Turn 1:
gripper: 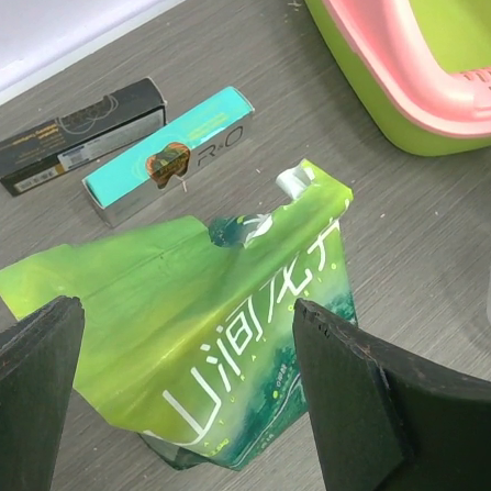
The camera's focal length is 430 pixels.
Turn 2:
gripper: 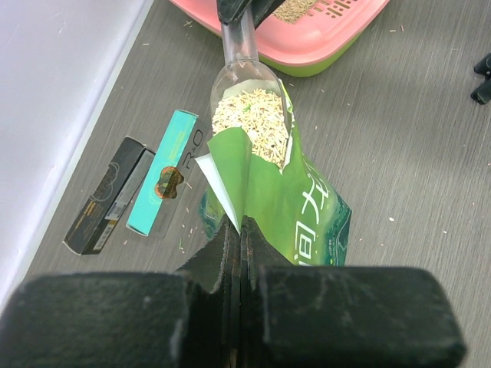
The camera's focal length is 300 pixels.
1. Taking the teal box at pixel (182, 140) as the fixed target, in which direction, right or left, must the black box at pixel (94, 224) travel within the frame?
Right
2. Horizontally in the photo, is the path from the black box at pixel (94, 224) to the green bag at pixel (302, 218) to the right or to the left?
Right
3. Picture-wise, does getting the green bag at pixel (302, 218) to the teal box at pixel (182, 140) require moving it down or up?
Up
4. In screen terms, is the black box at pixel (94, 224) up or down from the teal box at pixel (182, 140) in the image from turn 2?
Down
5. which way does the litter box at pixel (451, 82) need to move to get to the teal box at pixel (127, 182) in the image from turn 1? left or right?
Left
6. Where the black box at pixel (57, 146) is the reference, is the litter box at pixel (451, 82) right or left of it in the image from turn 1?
Right
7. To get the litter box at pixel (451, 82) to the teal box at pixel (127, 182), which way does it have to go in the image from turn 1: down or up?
Down
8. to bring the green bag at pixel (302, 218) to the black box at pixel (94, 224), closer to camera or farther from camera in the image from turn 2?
Farther
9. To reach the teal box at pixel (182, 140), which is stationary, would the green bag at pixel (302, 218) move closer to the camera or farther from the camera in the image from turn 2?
Farther
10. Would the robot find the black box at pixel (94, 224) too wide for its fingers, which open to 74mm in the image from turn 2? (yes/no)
No
